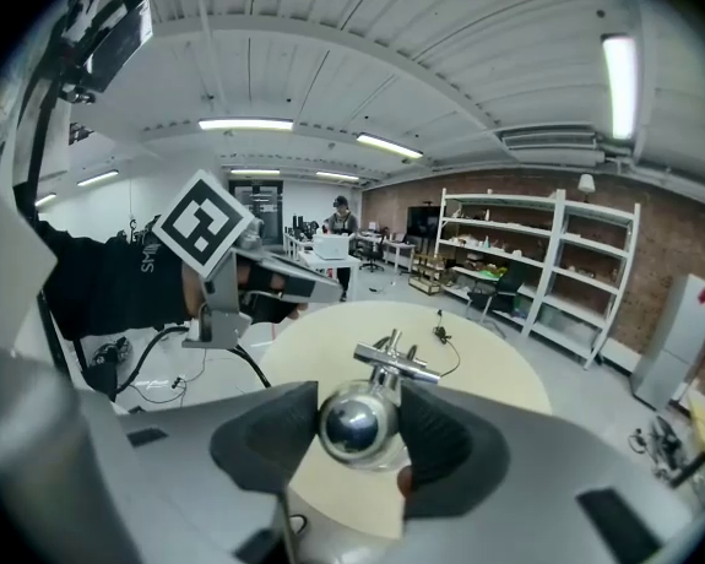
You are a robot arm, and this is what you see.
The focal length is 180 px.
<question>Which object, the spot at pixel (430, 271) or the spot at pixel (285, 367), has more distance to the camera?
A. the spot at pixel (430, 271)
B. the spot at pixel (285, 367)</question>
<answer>A</answer>
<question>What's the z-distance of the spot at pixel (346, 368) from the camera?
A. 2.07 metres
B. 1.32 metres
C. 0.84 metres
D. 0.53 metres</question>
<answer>D</answer>
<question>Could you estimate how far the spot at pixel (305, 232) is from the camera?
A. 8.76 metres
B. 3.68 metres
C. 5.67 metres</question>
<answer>B</answer>
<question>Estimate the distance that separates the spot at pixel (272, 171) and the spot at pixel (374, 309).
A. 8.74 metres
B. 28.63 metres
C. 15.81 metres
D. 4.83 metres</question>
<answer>D</answer>
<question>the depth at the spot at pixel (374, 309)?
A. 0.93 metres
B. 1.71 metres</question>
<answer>A</answer>
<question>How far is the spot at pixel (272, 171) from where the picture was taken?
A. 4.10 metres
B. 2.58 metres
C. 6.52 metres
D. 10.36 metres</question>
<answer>A</answer>
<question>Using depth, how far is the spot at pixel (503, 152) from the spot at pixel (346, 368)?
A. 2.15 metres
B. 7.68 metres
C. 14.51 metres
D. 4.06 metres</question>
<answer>D</answer>
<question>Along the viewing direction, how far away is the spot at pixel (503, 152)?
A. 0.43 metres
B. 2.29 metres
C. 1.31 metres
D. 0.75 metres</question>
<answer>B</answer>
